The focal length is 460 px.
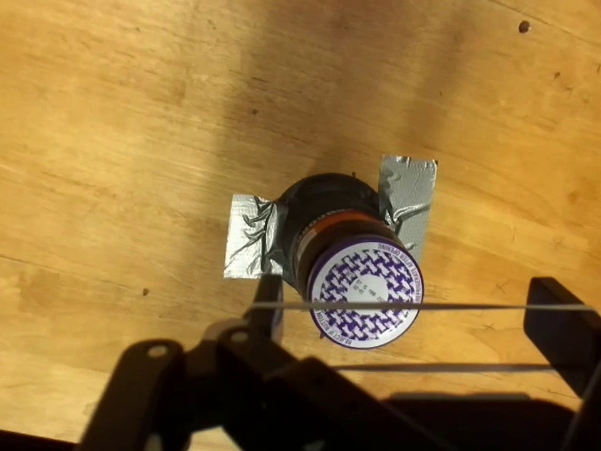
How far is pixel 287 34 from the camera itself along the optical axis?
13.44 inches

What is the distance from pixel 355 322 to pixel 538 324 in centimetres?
11.6

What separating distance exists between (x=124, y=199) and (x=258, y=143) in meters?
0.11

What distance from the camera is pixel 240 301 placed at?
0.39 metres

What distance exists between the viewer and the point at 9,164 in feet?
1.13

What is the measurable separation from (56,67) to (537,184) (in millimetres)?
389

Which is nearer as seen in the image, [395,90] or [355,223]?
[355,223]

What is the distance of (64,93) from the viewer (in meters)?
0.34

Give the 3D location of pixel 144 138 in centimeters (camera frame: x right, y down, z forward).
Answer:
(-11.6, -6.5, 34.9)

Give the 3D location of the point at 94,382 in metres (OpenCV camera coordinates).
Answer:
(-0.173, 0.132, 0.394)

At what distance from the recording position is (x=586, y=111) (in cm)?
37.7

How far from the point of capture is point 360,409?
0.08m

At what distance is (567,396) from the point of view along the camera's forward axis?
1.459 ft

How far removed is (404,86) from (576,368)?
276mm

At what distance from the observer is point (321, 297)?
0.799 feet

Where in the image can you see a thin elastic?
(467, 307)

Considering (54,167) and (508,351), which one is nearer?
(54,167)
